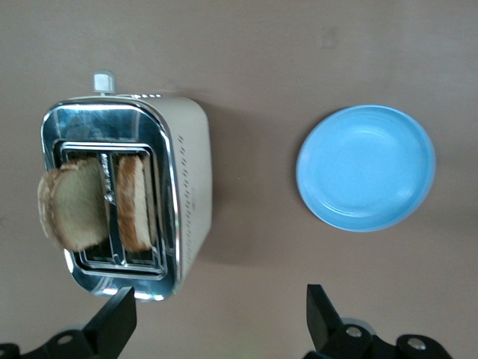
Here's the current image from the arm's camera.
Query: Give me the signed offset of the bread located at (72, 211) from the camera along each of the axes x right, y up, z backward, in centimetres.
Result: (-18.2, -3.1, -30.8)
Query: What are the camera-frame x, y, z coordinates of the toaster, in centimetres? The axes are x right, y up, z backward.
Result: (-8.1, 5.4, -29.9)
